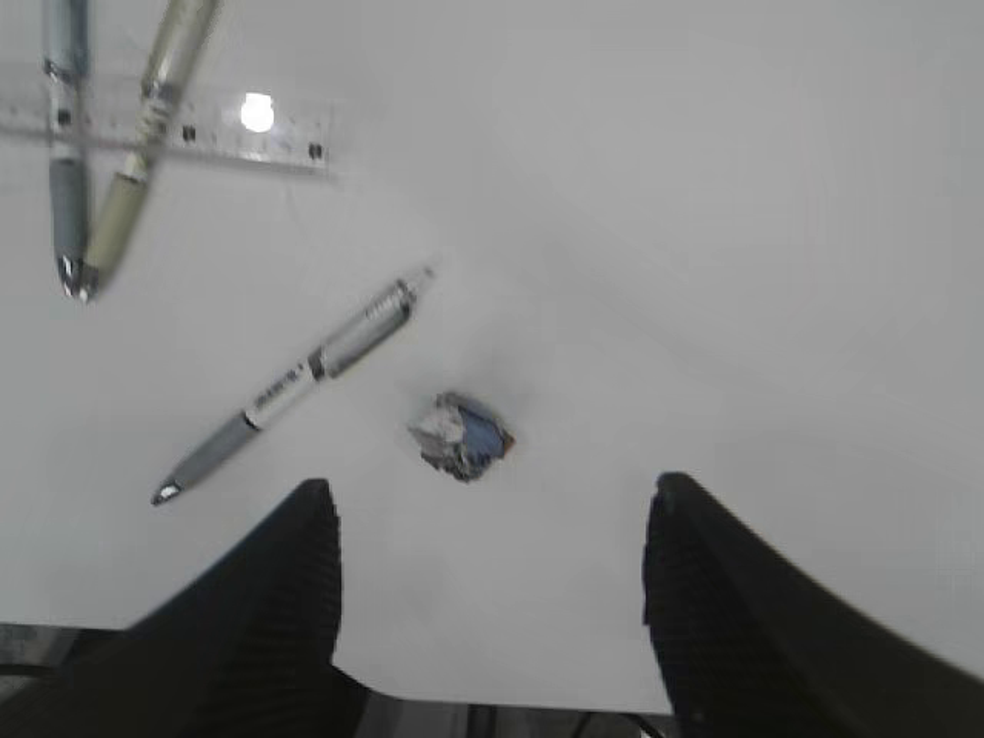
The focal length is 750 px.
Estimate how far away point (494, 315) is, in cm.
30.9
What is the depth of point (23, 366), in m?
0.32
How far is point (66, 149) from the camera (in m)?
0.30
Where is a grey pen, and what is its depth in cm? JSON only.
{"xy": [388, 314], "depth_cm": 30.1}
